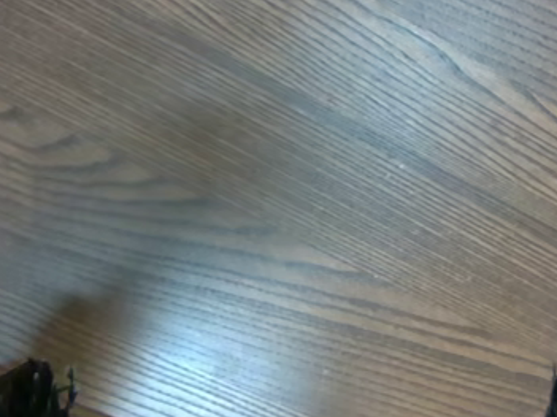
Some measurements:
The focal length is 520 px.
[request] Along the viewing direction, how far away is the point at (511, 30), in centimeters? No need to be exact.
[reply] 33
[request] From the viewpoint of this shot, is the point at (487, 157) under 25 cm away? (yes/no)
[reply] no
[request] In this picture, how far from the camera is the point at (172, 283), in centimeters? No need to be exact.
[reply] 37
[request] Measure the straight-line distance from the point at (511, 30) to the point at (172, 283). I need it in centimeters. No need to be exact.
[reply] 29
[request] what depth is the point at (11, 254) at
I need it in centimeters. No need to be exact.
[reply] 36
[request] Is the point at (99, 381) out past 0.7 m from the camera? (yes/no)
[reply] no
